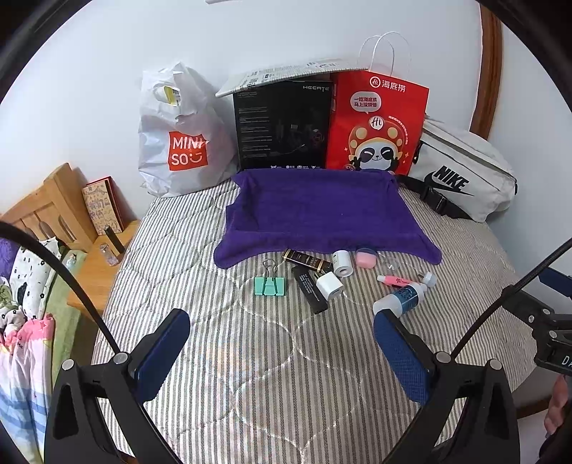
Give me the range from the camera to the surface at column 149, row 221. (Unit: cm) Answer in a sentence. From where the picture was taken, the surface at column 149, row 221 is about 42.1 centimetres away.
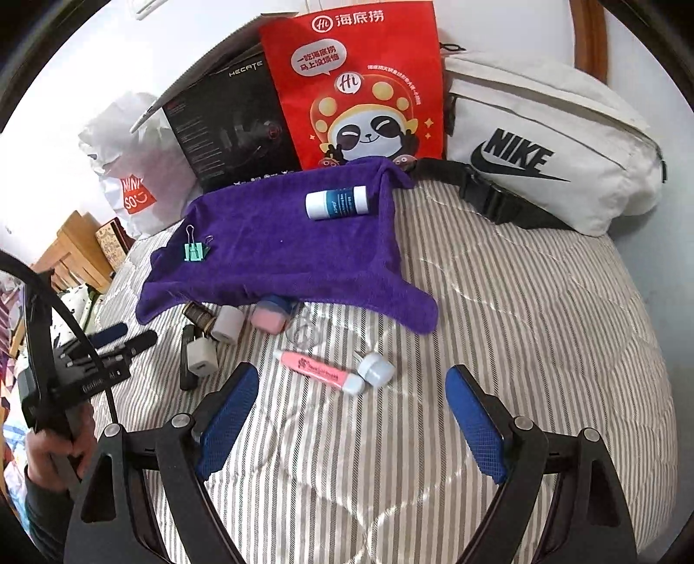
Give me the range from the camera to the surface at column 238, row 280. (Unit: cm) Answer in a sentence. From where the picture was taken, the surface at column 238, row 280 is about 25.2 centimetres away.
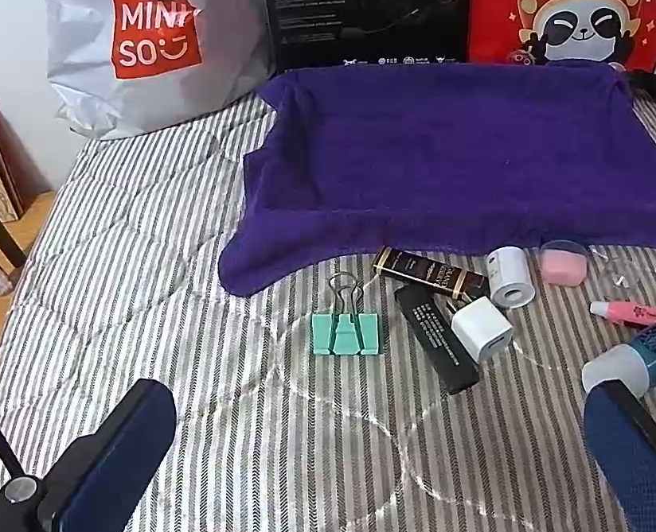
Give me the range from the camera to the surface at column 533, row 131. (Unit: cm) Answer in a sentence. From where the picture was taken, the surface at column 533, row 131 is about 41.2 centimetres away.
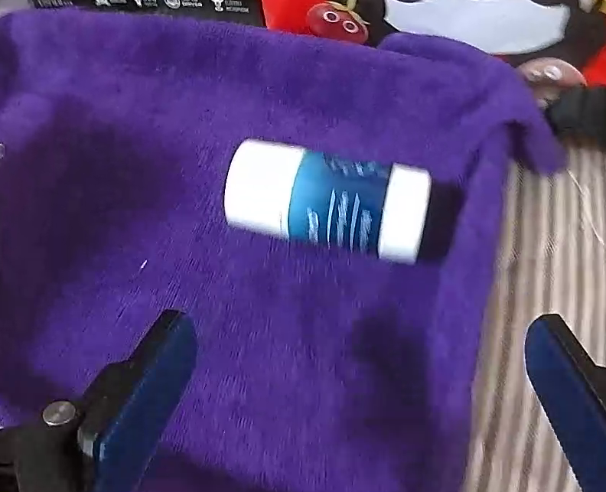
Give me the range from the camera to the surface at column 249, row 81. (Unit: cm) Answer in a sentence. From where the picture was taken, the surface at column 249, row 81 is about 22.9 centimetres away.
